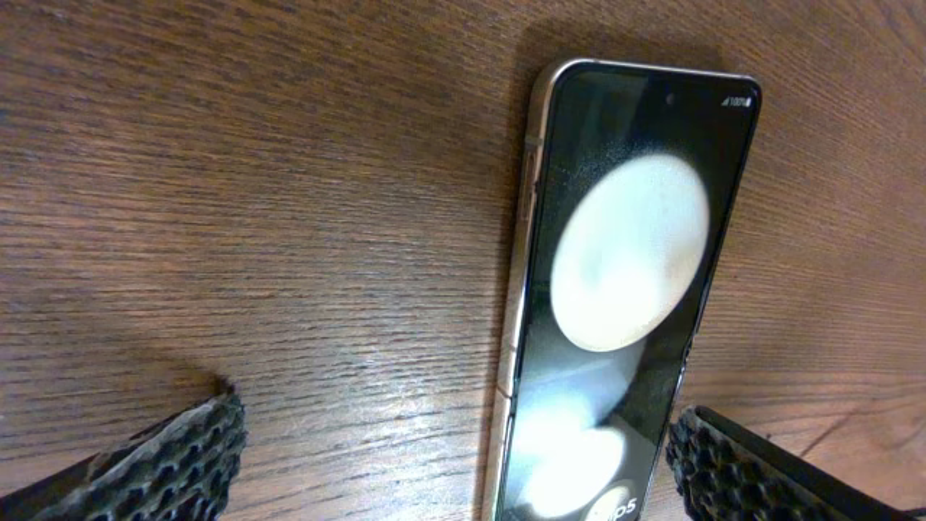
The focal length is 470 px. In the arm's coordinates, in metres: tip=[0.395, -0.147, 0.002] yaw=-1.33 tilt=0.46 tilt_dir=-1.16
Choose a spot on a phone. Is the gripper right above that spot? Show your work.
Phone: at (638, 138)
Where the gripper would land: (421, 372)
Gap right in the picture ≈ 0.051 m
Gap up in the picture ≈ 0.053 m
Picture right, in the arm's axes = (cos(yaw), sin(yaw)) = (cos(-1.33), sin(-1.33)) = (0.238, -0.971)
Picture up, in the arm's axes = (-sin(yaw), cos(yaw)) = (0.971, 0.238)
Move = gap right · picture right + gap up · picture up = 0.051 · (0.238, -0.971) + 0.053 · (0.971, 0.238) = (0.064, -0.037) m
Goal = tip + move = (0.395, -0.147) + (0.064, -0.037) = (0.459, -0.184) m
Distance to move = √(0.064² + (-0.037)²) = 0.074 m
Lined up (within 0.02 m)? 0.074 ≥ 0.02, so no
